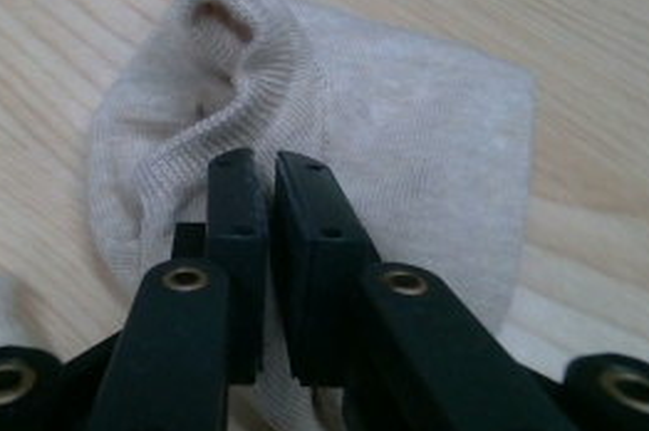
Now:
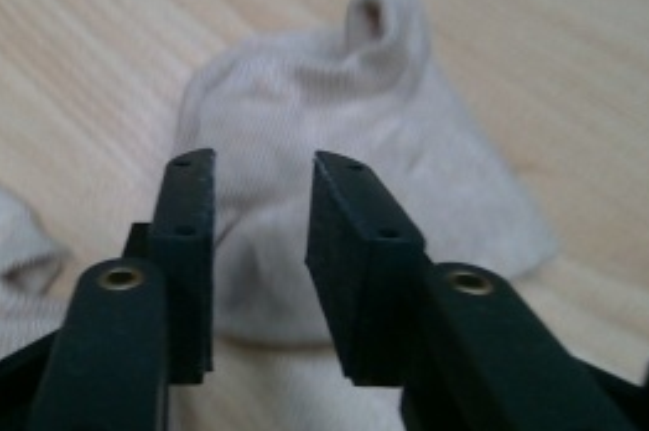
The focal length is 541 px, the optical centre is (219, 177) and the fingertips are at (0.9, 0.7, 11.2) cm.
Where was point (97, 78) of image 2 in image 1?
out of view
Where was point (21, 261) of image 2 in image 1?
out of view
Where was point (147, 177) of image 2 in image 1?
[23, 131]
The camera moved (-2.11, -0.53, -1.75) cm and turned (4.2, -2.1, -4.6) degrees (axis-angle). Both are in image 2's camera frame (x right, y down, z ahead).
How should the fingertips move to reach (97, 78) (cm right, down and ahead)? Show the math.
Match in image 1: out of view, so can't triangulate
Depth by eye ~ 15.9 cm
Right of the camera = (x - centre x) * depth / focal length = (97 - 219) * 15.9 / 541 = -3.6 cm
Down from the camera = (y - centre y) * depth / focal length = (78 - 177) * 15.9 / 541 = -2.9 cm
From the fingertips = (right, down, depth) - fingertips = (-3.6, -2.9, 15.9) - (0.9, 0.7, 11.2) = (-4.5, -3.6, 4.7) cm
Is that point where the fingertips would close? no
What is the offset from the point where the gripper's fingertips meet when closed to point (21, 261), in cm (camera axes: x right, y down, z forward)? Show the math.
Match in image 1: out of view, so can't triangulate
Depth by eye ~ 12.1 cm
Right of the camera = (x - centre x) * depth / focal length = (21 - 219) * 12.1 / 541 = -4.4 cm
Down from the camera = (y - centre y) * depth / focal length = (261 - 177) * 12.1 / 541 = 1.9 cm
From the fingertips = (right, down, depth) - fingertips = (-4.4, 1.9, 12.1) - (0.9, 0.7, 11.2) = (-5.3, 1.2, 0.9) cm
Is that point where the fingertips would close? no
